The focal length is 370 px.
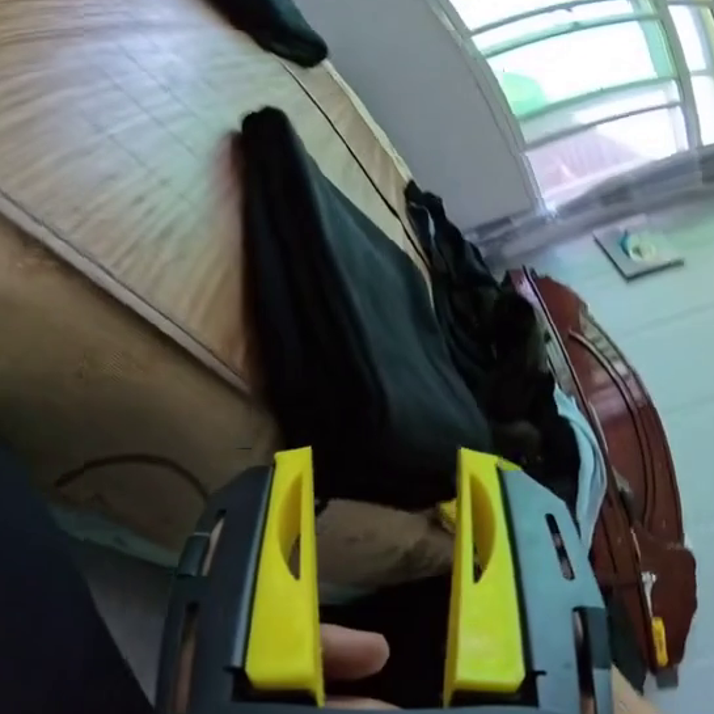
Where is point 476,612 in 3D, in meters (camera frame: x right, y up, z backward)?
(0.024, -0.050, -0.059)

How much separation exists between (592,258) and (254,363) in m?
3.02

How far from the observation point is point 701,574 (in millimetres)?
989

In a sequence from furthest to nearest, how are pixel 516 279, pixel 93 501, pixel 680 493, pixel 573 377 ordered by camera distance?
pixel 516 279 → pixel 573 377 → pixel 680 493 → pixel 93 501

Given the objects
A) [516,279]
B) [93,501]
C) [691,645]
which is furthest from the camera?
[516,279]

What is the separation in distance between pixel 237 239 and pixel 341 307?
138mm

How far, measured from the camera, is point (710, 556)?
1.01m

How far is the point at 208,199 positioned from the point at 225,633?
13.97 inches

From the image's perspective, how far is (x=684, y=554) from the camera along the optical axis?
41.49 inches

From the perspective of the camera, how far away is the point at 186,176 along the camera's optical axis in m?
0.31

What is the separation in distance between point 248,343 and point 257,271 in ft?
0.24

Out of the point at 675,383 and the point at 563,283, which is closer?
the point at 675,383

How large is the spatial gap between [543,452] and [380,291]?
2.821 feet

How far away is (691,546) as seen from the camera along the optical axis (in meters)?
1.10

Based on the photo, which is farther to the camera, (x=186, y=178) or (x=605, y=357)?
(x=605, y=357)

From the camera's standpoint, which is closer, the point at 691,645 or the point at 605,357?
the point at 691,645

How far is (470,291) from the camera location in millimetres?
1125

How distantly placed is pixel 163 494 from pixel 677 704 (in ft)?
6.65

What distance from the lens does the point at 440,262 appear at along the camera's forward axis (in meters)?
1.14

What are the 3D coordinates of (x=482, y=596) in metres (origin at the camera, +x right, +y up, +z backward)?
(0.026, -0.049, -0.062)

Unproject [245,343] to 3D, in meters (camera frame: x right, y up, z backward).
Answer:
(-0.086, 0.013, -0.284)

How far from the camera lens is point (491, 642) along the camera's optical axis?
2.06 inches

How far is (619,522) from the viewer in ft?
3.99
